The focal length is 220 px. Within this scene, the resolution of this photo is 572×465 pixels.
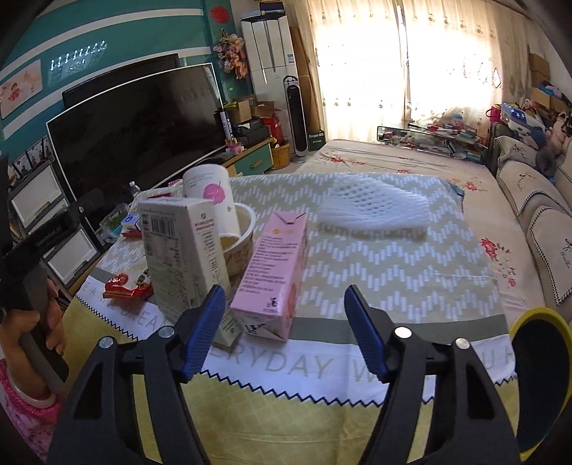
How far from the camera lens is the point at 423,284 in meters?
0.185

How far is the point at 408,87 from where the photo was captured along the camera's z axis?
171.4 centimetres

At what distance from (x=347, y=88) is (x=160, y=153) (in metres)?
2.126

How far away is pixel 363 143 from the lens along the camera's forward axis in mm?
2123

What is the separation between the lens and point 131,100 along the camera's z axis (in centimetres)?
102.9

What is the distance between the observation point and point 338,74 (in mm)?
2027

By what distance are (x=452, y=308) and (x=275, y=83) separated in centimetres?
247.8

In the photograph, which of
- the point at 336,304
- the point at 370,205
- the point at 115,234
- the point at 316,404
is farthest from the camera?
the point at 115,234

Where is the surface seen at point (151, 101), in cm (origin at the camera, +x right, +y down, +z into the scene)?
(-96.5, -96.8, 116.7)

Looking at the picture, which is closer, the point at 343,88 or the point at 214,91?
the point at 214,91

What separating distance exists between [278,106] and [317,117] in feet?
1.849

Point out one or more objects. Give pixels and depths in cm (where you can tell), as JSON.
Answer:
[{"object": "white foam net", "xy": [371, 207]}, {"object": "pink carton", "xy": [275, 272], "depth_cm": 17.1}, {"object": "yellow-rimmed bin", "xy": [540, 379]}, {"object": "sofa", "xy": [536, 200]}, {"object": "white carton", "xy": [186, 250], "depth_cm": 14.6}, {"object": "paper cup", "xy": [211, 193], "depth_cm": 20.2}]

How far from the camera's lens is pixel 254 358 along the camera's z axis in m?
0.162

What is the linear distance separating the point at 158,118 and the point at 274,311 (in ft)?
5.685

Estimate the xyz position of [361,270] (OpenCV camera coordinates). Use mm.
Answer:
(80, 38, 216)

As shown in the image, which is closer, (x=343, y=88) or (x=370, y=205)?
(x=370, y=205)

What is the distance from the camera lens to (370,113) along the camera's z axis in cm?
216.1

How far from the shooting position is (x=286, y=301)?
15.3 centimetres
